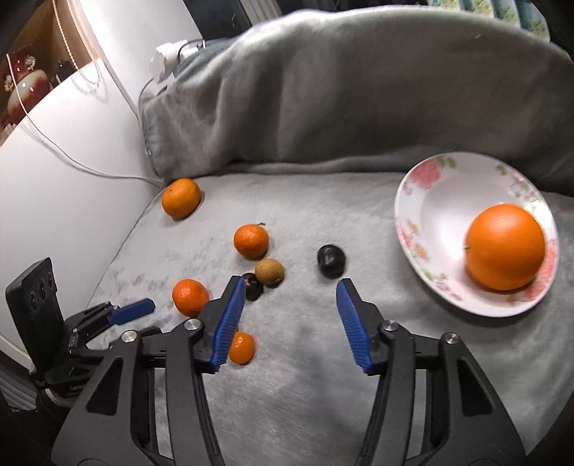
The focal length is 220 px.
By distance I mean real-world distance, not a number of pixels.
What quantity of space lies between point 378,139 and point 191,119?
28.8 centimetres

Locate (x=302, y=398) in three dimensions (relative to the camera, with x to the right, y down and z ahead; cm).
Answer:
(1.1, 12.7, 12.6)

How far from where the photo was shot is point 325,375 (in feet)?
0.440

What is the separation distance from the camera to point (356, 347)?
3.00 inches

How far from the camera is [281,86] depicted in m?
0.228

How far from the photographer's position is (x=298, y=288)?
194mm

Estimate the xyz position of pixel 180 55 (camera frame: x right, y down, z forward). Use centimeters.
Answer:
(-17.7, -28.0, 24.7)

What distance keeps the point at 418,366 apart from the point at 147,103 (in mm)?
550

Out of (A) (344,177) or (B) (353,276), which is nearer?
(B) (353,276)

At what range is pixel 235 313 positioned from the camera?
0.095 meters

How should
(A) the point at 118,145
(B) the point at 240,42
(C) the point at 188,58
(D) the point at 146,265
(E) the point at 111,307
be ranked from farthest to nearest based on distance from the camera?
(A) the point at 118,145
(D) the point at 146,265
(C) the point at 188,58
(B) the point at 240,42
(E) the point at 111,307

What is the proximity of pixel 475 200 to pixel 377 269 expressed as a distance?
0.438 ft

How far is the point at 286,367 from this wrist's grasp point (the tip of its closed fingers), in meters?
0.076

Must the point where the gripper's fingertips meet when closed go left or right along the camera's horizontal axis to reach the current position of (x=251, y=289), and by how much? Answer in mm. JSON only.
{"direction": "left", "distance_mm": 35}

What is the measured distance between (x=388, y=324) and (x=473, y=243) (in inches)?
4.06

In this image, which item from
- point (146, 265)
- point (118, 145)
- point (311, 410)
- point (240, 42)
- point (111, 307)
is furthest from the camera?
point (118, 145)

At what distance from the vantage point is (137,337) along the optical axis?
0.062 m

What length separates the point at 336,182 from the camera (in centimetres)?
26.5

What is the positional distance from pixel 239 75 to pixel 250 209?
0.178 m

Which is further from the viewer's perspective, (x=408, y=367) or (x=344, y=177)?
(x=344, y=177)

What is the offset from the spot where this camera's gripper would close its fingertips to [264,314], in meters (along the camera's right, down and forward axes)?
(-0.023, 0.043, 0.058)

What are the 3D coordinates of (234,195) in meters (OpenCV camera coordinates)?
(-0.082, -0.047, 0.327)

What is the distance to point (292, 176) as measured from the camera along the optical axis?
30.7cm

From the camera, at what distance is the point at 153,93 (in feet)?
1.252

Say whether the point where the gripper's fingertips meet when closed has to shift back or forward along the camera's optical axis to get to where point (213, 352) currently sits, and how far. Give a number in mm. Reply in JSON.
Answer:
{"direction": "back", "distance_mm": 64}

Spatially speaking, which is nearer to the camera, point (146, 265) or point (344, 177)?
point (344, 177)

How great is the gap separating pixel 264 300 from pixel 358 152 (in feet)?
0.676
